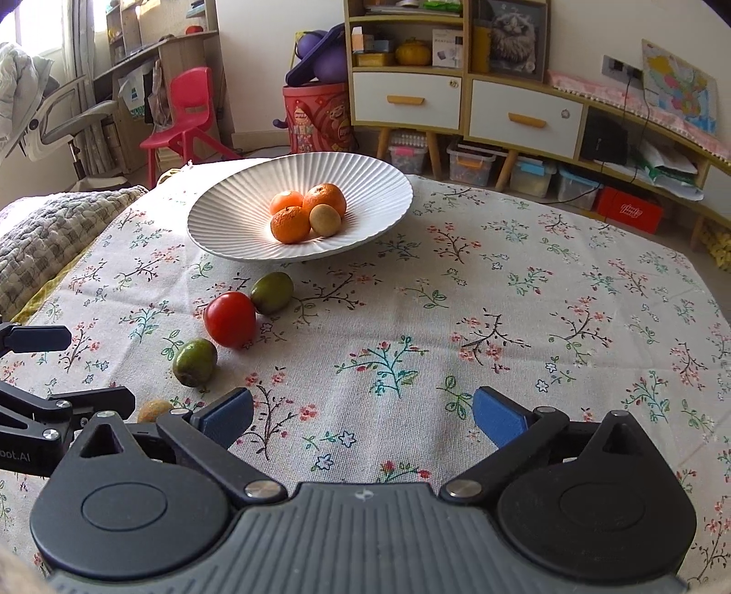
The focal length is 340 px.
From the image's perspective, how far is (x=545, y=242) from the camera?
0.31m

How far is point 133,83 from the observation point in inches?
46.66

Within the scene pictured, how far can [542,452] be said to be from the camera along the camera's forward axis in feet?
0.22

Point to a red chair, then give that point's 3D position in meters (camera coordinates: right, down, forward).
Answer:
(188, 114), at (-0.768, -0.860, 1.168)

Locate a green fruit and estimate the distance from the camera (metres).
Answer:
(272,293), 0.232 metres

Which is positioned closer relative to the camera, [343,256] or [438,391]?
[438,391]

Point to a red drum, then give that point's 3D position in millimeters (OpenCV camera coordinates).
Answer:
[315, 119], at (-170, -692, 1086)

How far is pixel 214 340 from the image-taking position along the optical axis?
0.21 m

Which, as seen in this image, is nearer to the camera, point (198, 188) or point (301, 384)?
point (301, 384)

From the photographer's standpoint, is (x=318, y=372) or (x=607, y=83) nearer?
(x=318, y=372)

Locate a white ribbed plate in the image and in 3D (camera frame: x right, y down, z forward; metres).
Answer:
[219, 220], at (-0.136, -0.086, 0.296)

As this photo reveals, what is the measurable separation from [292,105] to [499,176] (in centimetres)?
79.3

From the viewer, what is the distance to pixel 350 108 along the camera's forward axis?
43.61 inches

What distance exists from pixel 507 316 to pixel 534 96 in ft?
3.08

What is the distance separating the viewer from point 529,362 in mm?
207

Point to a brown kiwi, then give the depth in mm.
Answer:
(325,220), 278 mm

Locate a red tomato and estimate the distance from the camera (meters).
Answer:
(230, 319), 0.210 meters

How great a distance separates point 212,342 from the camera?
22.4 cm

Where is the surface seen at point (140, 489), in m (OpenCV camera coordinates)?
(-0.042, 0.033, 0.047)

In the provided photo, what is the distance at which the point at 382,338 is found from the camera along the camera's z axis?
222 mm

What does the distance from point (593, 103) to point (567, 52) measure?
12.19 inches

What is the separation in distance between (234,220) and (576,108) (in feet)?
3.40

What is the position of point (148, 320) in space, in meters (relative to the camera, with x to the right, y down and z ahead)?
(-0.175, 0.008, 0.239)
